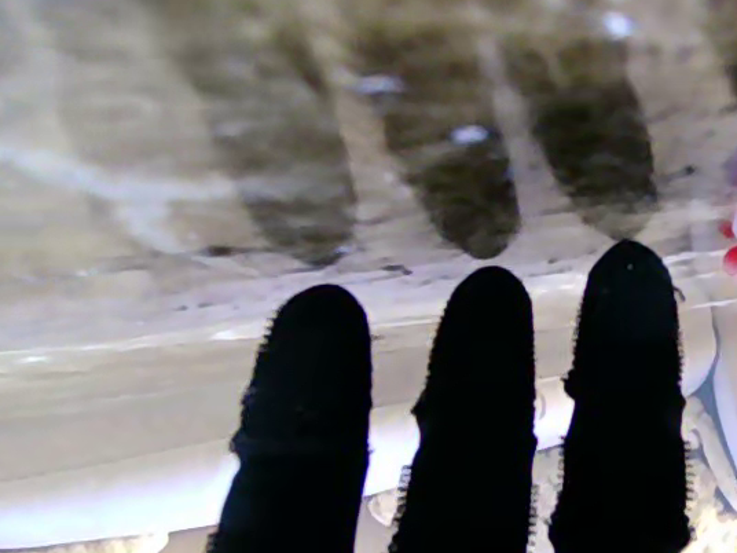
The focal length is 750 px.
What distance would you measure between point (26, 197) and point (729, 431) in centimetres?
44.9

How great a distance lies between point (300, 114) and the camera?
0.064 meters

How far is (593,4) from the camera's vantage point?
0.048 metres

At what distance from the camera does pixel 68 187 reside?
0.077m

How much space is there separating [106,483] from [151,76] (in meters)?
0.524

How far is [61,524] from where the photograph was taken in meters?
0.544

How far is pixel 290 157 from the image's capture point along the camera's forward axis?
73 mm

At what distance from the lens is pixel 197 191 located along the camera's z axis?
0.081m

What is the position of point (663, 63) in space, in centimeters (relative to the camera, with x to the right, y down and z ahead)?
(2.3, -1.7, 5.7)

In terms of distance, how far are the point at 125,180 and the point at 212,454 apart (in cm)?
46.3

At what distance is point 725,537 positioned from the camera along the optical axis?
40.9cm

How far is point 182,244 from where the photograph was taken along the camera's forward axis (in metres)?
0.101

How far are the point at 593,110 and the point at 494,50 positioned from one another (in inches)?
0.66

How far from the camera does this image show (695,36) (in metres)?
0.052

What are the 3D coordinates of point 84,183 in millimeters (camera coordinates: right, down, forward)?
(-25, -8, 77)

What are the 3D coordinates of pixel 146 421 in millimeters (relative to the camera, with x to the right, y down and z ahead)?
(-136, 94, 533)
